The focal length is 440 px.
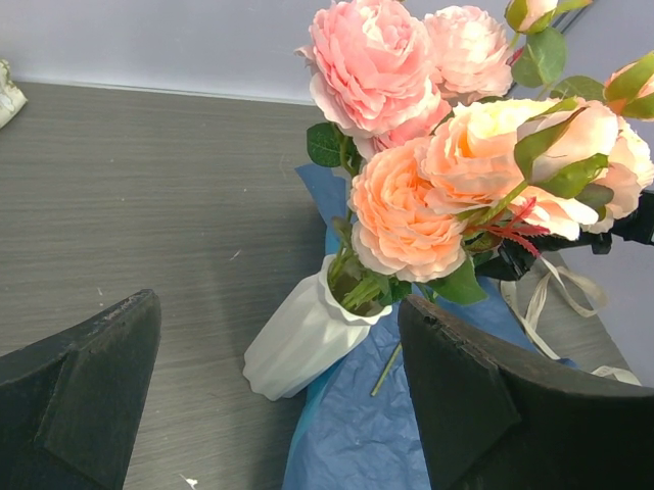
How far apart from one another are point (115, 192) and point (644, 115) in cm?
58.2

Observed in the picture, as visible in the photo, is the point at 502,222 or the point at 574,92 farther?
the point at 574,92

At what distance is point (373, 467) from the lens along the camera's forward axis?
54.0 cm

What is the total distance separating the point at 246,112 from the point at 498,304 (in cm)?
55.0

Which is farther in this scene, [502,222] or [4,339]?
[4,339]

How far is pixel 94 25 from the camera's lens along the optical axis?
621 mm

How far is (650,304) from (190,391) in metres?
0.787

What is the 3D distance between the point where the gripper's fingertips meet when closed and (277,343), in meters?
0.303

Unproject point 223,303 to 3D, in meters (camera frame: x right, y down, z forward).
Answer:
(-0.138, 0.078, 0.574)

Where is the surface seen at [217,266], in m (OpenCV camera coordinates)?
(-0.152, 0.030, 0.598)

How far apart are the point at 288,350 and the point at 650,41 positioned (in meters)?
0.831

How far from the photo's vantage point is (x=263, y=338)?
0.472 meters

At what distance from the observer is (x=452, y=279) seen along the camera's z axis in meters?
0.230

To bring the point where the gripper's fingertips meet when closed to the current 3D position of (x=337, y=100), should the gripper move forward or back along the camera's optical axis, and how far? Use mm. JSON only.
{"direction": "forward", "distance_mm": 80}

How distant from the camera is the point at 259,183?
71.1cm

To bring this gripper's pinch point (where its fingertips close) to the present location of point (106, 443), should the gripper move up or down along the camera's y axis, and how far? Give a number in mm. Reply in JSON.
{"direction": "down", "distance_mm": 29}

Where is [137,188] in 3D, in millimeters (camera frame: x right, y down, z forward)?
(-274, -82, 614)

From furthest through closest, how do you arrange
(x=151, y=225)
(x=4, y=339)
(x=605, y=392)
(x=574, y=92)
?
(x=151, y=225), (x=4, y=339), (x=574, y=92), (x=605, y=392)

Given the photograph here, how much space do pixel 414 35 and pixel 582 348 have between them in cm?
75.5

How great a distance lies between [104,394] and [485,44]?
0.925 ft

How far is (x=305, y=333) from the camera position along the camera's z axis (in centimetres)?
39.3

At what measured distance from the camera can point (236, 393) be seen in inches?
20.45

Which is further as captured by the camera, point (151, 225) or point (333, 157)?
point (151, 225)

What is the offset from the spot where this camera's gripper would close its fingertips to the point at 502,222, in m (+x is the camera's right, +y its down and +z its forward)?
(0.089, -0.028, 0.041)

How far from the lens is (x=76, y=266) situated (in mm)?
518

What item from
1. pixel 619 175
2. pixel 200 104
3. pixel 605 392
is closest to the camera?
pixel 605 392

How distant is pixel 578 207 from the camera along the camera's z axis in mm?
180
